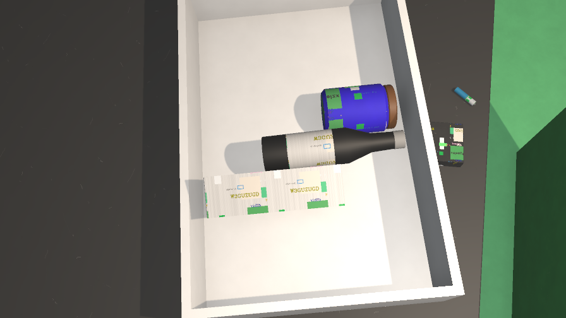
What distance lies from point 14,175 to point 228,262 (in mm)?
436

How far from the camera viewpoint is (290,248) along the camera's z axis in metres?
0.856

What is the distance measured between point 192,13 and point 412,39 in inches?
16.44

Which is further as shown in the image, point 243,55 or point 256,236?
point 243,55

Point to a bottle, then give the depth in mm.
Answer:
(325,147), 801 mm

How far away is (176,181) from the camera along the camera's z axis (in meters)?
0.911

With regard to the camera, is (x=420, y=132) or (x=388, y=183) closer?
(x=420, y=132)

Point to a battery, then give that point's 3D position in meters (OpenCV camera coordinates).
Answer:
[465,96], at (0.337, -0.116, 0.930)

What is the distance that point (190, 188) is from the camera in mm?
791

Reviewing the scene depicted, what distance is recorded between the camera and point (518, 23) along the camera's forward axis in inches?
74.58

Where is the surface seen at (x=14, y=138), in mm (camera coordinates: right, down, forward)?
(-511, -39, 957)

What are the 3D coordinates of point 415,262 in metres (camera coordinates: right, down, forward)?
(0.222, 0.172, 0.838)

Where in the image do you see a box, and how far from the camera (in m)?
(274, 191), 0.729 m

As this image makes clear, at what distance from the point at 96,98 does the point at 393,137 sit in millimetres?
572

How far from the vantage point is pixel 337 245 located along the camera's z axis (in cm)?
85.4

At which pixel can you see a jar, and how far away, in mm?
(359, 108), 850 mm

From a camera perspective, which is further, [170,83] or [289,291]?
[170,83]

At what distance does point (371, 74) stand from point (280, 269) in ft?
1.334

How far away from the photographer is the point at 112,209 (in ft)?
2.948

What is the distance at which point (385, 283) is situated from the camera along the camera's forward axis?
2.718ft

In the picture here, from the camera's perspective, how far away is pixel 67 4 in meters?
1.059
